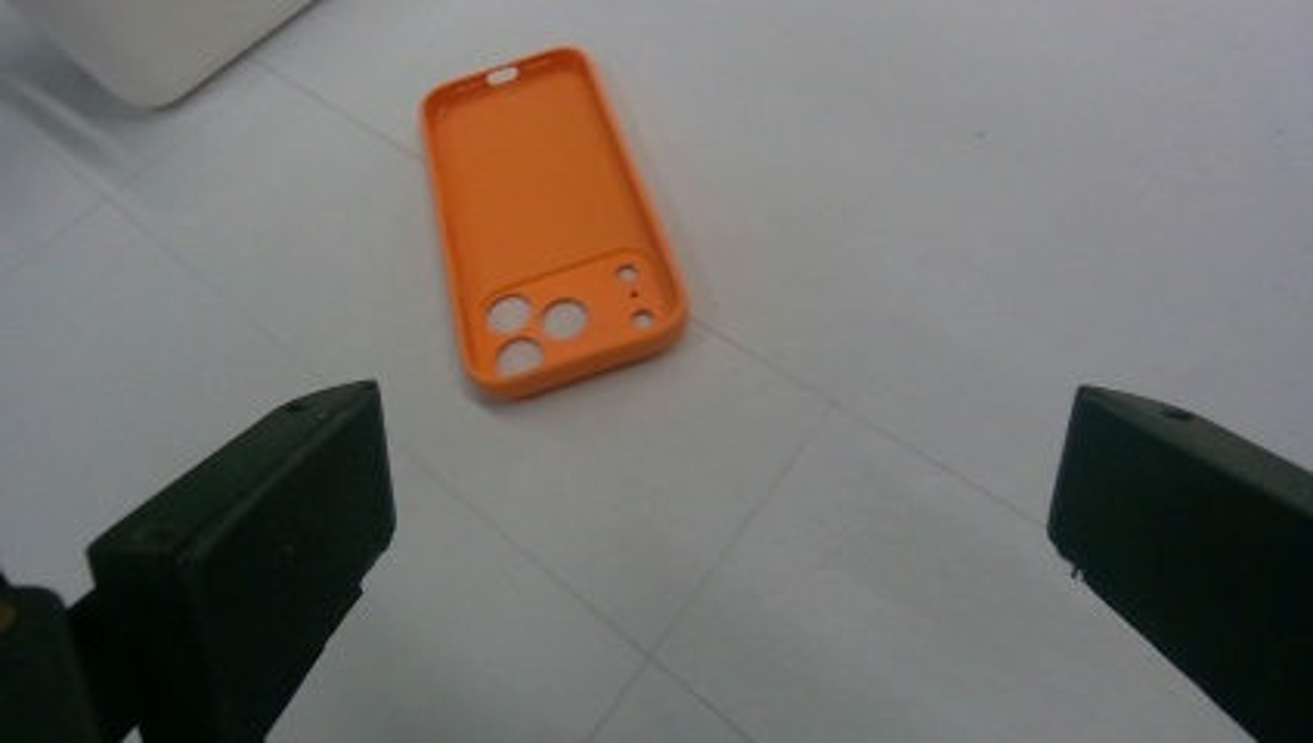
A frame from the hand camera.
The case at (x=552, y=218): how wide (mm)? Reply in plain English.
To fit around the case at (x=552, y=218), the fingers should spread 78 mm.
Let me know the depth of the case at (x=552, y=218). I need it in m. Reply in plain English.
The case at (x=552, y=218) is at a depth of 0.253 m.
